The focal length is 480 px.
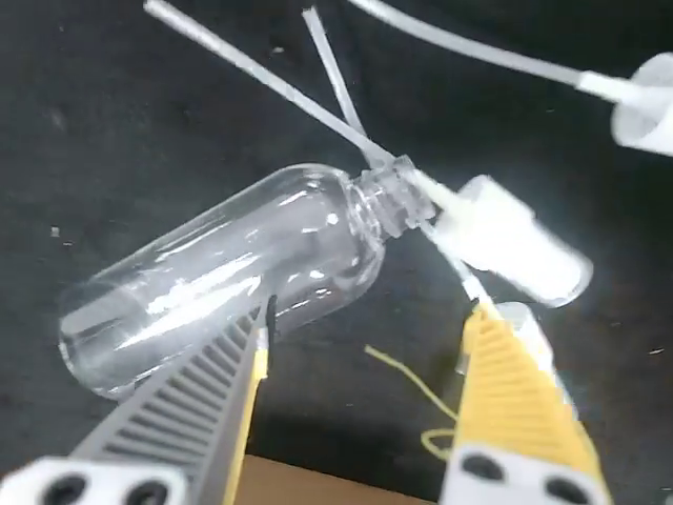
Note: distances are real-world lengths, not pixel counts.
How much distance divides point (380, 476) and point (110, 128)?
0.541 feet

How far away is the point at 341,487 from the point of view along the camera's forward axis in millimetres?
194

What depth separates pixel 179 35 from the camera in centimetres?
14.8

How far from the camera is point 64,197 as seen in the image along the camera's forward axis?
0.572ft

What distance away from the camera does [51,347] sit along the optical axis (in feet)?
0.660

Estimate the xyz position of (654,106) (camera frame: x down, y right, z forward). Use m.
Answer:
(-0.037, 0.087, 0.125)

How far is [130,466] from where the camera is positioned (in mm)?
71

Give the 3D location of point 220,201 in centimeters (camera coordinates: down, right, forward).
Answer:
(-1.5, -3.6, 16.5)

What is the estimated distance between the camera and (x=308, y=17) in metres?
0.141

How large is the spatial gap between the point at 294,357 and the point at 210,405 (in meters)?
0.089

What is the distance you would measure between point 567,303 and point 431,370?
0.051 meters

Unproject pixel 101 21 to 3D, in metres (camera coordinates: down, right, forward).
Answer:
(-0.071, -0.070, 0.151)

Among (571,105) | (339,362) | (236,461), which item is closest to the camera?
(236,461)

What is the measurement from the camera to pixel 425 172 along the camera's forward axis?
0.150 meters

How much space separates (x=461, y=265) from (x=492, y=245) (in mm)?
14

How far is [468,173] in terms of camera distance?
5.85 inches

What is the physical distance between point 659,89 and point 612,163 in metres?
0.023

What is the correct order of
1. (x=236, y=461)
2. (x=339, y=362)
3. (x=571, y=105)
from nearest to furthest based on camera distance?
(x=236, y=461), (x=571, y=105), (x=339, y=362)

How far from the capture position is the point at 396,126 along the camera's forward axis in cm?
14.7

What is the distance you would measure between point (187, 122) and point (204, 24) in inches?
1.19

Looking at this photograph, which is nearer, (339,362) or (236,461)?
(236,461)
